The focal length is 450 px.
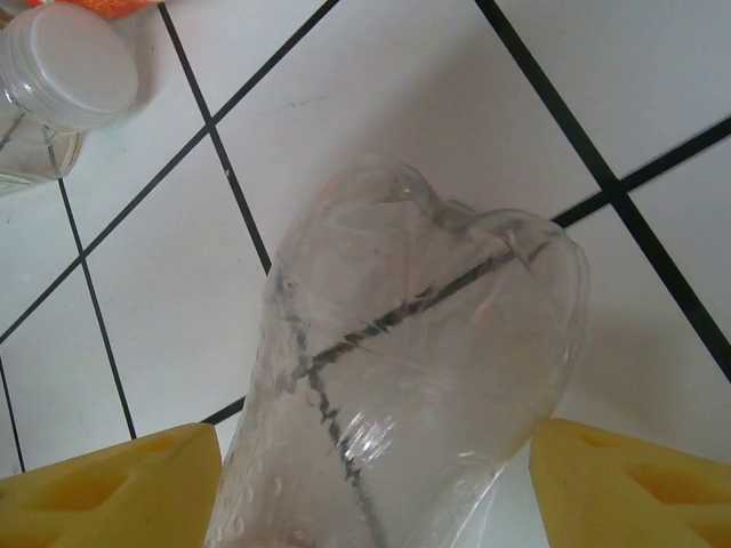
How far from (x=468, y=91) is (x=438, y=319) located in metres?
0.062

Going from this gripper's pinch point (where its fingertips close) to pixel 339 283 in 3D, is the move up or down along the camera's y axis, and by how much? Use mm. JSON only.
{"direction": "up", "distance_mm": 33}

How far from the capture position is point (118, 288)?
7.83 inches

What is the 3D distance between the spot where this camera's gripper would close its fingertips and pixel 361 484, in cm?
4.7

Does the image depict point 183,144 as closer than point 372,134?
No

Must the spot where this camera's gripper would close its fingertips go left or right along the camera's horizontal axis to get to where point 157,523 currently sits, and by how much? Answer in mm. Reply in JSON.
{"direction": "left", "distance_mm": 34}

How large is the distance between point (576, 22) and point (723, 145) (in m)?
0.045

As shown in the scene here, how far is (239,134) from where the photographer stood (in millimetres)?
164

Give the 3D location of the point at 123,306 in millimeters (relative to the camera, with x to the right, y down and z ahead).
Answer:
(-106, 12, 197)

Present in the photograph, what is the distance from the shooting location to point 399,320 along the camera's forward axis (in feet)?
0.418

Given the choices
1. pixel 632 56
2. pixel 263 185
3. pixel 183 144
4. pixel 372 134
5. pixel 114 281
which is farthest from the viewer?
pixel 114 281

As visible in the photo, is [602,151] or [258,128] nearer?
[602,151]

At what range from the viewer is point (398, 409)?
12.7 cm

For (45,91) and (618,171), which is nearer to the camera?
(618,171)

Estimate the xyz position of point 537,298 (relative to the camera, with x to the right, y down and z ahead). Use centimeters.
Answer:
(4.2, 0.5, 11.0)

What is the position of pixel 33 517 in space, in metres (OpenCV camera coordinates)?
(-0.043, 0.031, 0.058)

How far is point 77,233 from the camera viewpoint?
8.54 inches

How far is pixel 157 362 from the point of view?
0.184 metres

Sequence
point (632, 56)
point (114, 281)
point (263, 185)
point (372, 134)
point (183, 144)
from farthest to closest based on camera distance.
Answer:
1. point (114, 281)
2. point (183, 144)
3. point (263, 185)
4. point (372, 134)
5. point (632, 56)

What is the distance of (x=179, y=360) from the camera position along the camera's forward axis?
177mm

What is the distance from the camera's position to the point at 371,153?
0.137 meters

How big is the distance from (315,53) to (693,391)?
0.141 metres

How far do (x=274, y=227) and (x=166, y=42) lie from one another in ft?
0.333

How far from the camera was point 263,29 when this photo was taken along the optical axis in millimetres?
160

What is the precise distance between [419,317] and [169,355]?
4.36 inches

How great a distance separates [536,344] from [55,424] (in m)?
0.233

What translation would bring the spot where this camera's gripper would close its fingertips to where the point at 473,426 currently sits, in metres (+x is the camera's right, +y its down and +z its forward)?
(0.026, 0.004, 0.023)
